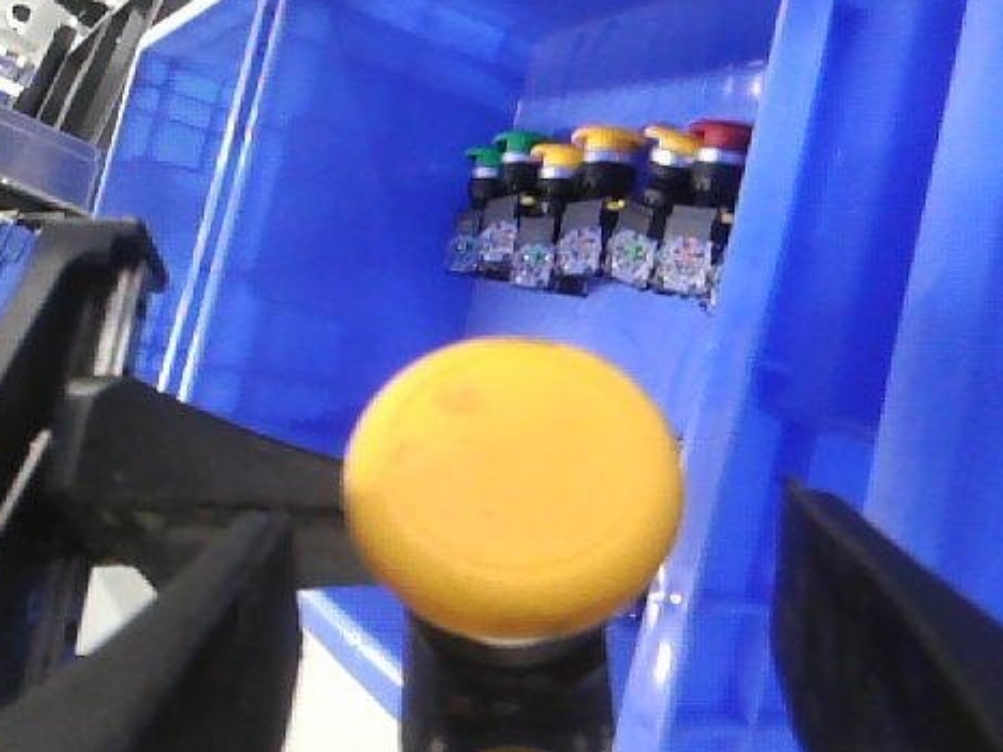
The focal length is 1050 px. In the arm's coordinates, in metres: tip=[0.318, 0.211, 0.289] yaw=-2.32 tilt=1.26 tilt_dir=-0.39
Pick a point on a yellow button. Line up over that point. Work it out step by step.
Yellow button: pixel (512, 475)
Spot straight below the gripper: (540, 581)
Error right in the picture ≈ 0.014 m, after correcting for the viewing angle (in raw pixels, the point is left of the landing spot)
Error up in the picture ≈ -0.001 m
Picture right, in the arm's axes = (cos(yaw), sin(yaw)) = (cos(-2.32), sin(-2.32)) = (-0.681, -0.732)
Picture up, in the arm's axes = (-sin(yaw), cos(yaw)) = (0.732, -0.681)
Move = error right · picture right + error up · picture up = 0.014 · (-0.681, -0.732) + (-0.001) · (0.732, -0.681) = (-0.010, -0.010) m
New position = tip + move = (0.318, 0.211) + (-0.010, -0.010) = (0.308, 0.201) m
Length of the move = √((-0.010)² + (-0.010)²) = 0.014 m
Lined up already (within 0.02 m)? 0.014 < 0.02, so yes
